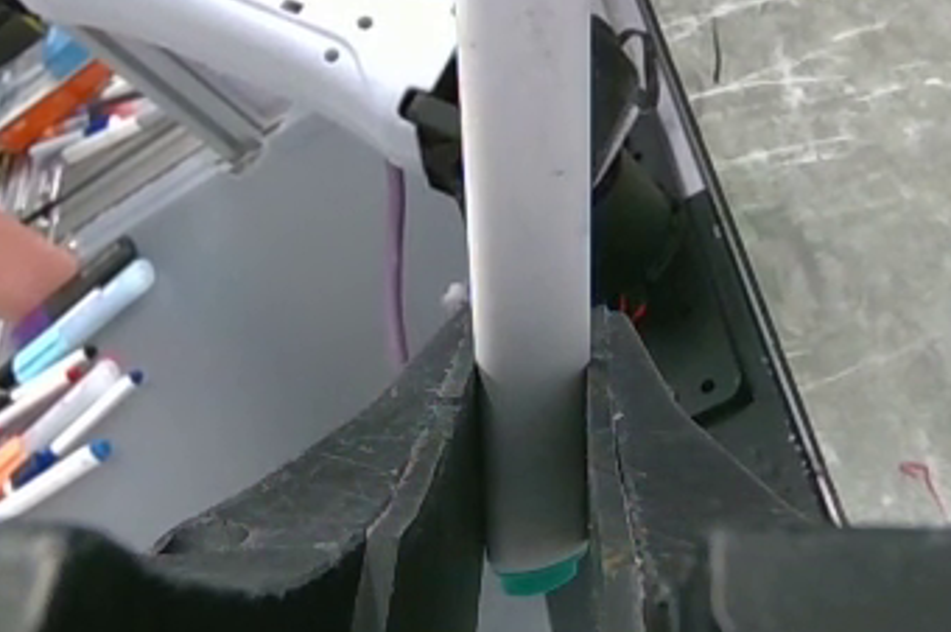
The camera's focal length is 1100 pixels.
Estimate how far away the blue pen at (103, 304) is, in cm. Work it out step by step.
True size ≈ 11.8 cm
Edge pixels: (15, 374), (152, 267)
Size in the image = √((152 − 15)² + (374 − 267)²) = 174 px
Distance = focal length × true size / size in the image = 1100 × 11.8 / 174 = 74.6 cm
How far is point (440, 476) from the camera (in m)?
0.090
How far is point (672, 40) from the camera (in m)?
0.603
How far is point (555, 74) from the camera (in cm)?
10.2
